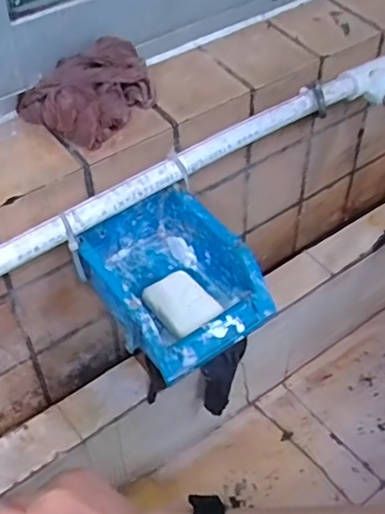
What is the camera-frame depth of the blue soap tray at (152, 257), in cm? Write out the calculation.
Edge pixels: (135, 204), (220, 353)
True size across the line of sight ≈ 16.8 cm
Size in pixels = √((220 − 135)² + (353 − 204)²) = 172 px
Focal length ≈ 580 px
Distance = focal length × true size / size in pixels = 580 × 16.8 / 172 = 56.7 cm
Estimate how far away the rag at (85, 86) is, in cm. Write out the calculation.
Edge pixels: (25, 121), (128, 40)
True size across the line of sight ≈ 12.8 cm
Size in pixels = √((128 − 25)² + (121 − 40)²) = 131 px
Distance = focal length × true size / size in pixels = 580 × 12.8 / 131 = 56.7 cm
